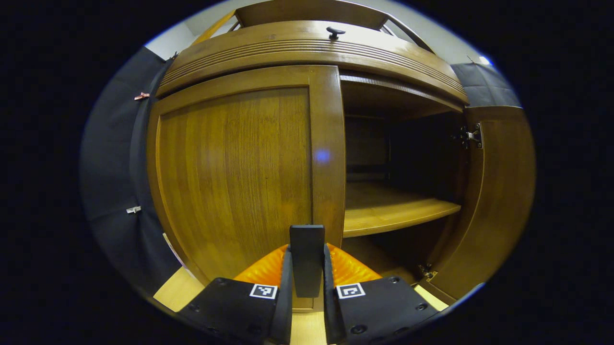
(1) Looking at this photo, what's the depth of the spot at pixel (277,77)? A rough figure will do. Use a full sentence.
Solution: Relative to the camera, the spot at pixel (277,77) sits at a depth of 13cm.
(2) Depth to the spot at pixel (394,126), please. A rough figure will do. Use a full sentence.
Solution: In this image, the depth of the spot at pixel (394,126) is roughly 43cm.
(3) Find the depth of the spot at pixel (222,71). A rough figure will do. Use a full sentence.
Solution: The camera is separated from the spot at pixel (222,71) by 13cm.
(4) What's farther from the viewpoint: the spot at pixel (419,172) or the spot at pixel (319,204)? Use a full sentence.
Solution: Ranking the spot at pixel (419,172) and the spot at pixel (319,204) by depth, the farther comes out as the spot at pixel (419,172).
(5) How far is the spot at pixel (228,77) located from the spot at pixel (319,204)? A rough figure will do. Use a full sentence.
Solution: Measured in 3D, the distance from the spot at pixel (228,77) to the spot at pixel (319,204) is 20cm.
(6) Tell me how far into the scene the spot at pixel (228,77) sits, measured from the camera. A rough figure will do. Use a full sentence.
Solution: The estimated depth of the spot at pixel (228,77) from the camera is 13cm.
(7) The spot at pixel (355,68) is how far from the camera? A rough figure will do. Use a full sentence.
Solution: The camera's distance to the spot at pixel (355,68) comes out to 14cm.
